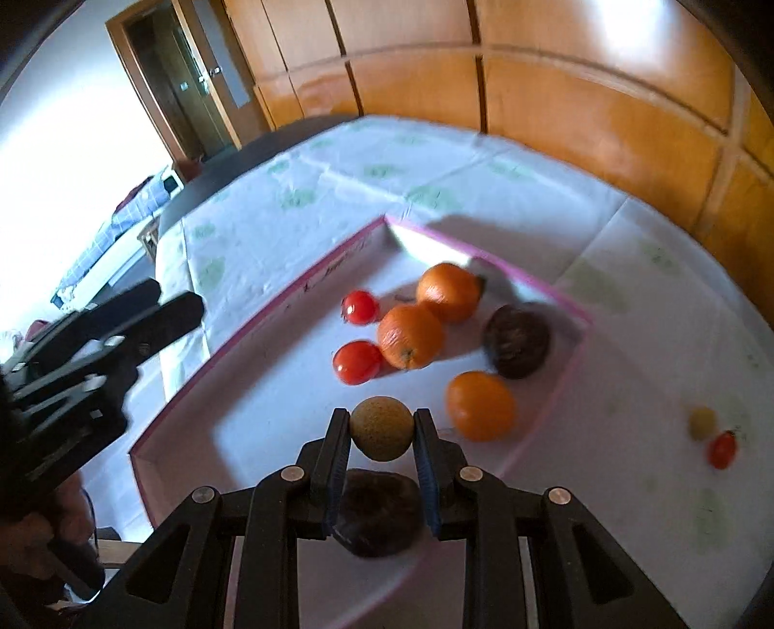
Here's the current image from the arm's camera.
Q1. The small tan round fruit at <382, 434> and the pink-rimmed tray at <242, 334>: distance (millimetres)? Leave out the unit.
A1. 148

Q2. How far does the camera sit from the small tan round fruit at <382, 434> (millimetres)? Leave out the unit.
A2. 102

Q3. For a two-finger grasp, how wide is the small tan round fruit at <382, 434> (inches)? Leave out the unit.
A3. 0.9

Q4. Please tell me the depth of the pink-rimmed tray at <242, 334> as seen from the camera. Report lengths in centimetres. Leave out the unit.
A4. 20.2

